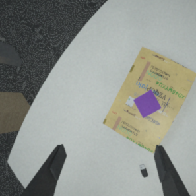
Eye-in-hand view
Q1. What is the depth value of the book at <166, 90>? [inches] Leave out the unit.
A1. 11.3

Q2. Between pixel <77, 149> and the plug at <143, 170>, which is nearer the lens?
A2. plug at <143, 170>

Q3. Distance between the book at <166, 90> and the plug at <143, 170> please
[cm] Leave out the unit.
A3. 20.9

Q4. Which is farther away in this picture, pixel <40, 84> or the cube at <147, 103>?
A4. pixel <40, 84>

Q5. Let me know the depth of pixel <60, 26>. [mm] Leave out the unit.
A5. 1440

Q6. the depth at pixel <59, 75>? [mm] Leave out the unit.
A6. 439

